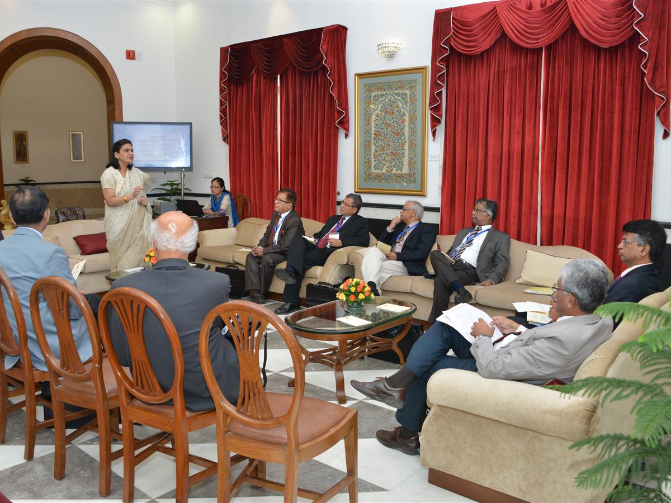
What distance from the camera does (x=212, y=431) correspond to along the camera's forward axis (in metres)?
3.49

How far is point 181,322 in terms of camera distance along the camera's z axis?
241 centimetres

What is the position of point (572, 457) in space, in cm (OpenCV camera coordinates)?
(92, 80, 241)

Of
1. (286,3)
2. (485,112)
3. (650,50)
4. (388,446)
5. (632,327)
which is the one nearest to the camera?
(632,327)

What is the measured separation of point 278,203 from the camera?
22.4 feet

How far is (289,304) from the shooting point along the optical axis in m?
6.41

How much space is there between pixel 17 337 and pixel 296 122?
520cm

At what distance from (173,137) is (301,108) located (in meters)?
2.28

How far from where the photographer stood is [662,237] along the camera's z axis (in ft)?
12.9

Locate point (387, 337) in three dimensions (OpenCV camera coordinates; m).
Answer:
(0.39, 0.65, 4.63)

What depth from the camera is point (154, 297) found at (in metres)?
2.41

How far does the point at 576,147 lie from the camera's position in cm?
561

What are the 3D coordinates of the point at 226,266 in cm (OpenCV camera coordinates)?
(-129, 18, 729)

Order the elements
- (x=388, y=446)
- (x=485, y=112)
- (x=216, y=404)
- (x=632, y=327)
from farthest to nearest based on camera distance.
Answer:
(x=485, y=112)
(x=388, y=446)
(x=632, y=327)
(x=216, y=404)

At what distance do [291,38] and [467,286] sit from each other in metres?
4.00

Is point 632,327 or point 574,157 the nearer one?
point 632,327

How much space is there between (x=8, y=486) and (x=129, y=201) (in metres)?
3.71

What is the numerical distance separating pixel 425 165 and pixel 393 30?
60.0 inches

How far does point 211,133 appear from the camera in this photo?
9076mm

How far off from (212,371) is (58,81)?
12.9 m

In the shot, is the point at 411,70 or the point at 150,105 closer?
the point at 411,70

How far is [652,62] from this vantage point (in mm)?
5057

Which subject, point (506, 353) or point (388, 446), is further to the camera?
point (388, 446)
